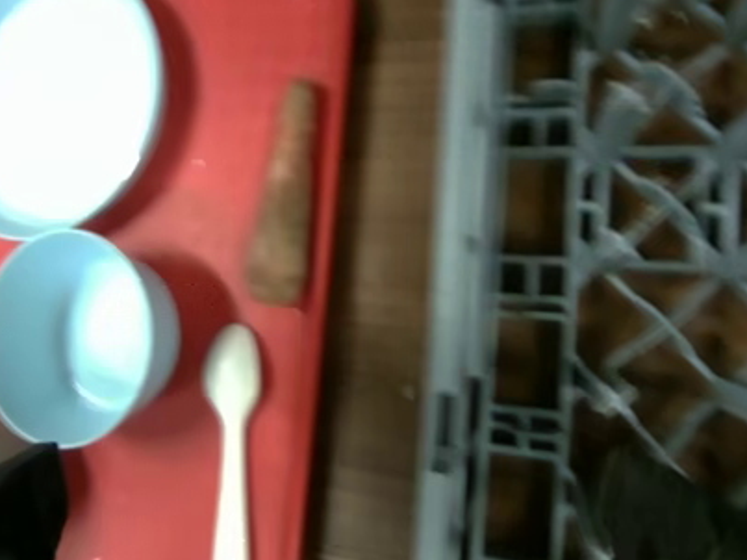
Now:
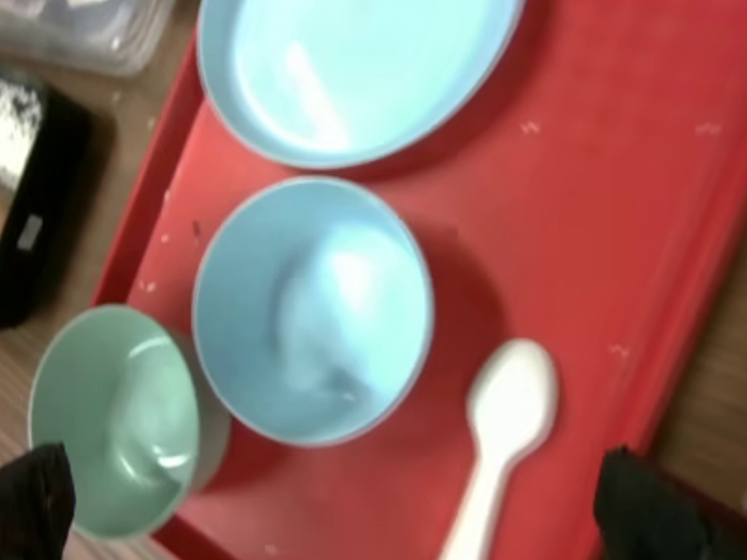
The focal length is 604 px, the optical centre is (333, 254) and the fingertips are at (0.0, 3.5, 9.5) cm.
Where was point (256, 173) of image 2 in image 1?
[15, 253]
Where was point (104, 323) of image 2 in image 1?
out of view
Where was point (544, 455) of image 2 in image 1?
[265, 407]
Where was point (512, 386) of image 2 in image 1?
[230, 362]
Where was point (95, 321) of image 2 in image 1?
out of view
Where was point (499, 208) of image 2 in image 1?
[195, 228]
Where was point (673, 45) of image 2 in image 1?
[275, 76]
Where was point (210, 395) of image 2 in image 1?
[17, 445]
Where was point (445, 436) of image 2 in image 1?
[198, 419]
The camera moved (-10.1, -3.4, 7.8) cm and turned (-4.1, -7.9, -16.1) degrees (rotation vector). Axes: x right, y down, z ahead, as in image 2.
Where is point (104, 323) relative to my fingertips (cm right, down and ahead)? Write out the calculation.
Same point in image 1: out of view, so can't triangulate
Depth ≈ 33.0 cm
Right of the camera = (x - centre x) * depth / focal length = (104 - 333) * 33.0 / 604 = -12.5 cm
Down from the camera = (y - centre y) * depth / focal length = (323 - 254) * 33.0 / 604 = 3.8 cm
From the fingertips = (right, down, depth) - fingertips = (-12.5, 3.8, 33.0) - (0.0, 3.5, 9.5) = (-12.5, 0.3, 23.5) cm
Would the fingertips close on that exact spot? no
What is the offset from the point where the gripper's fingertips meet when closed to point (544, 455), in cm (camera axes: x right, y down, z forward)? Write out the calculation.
Same point in image 1: (265, 407)
Lens distortion: small
Without the rotation = (265, 407) rotated by (4.1, 7.9, 16.1) degrees = (315, 348)
Parallax in x = 315 - 544 = -229 px
Pixels from centre = 315 - 333 = -18 px
Depth = (focal length * move right - pixels from centre * move ahead) / parallax = (604 * (-10.1) - (-18) * 7.8) / (-229) = (-6100.4 - (-140.4)) / (-229) = -5960 / (-229) = 26.0 cm
Right of the camera = (x - centre x) * depth / focal length = (544 - 333) * 26.0 / 604 = 9.1 cm
Down from the camera = (y - centre y) * depth / focal length = (455 - 254) * 26.0 / 604 = 8.7 cm
From the fingertips = (right, down, depth) - fingertips = (9.1, 8.7, 26.0) - (0.0, 3.5, 9.5) = (9.1, 5.2, 16.5) cm
Would the fingertips close on that exact spot? no
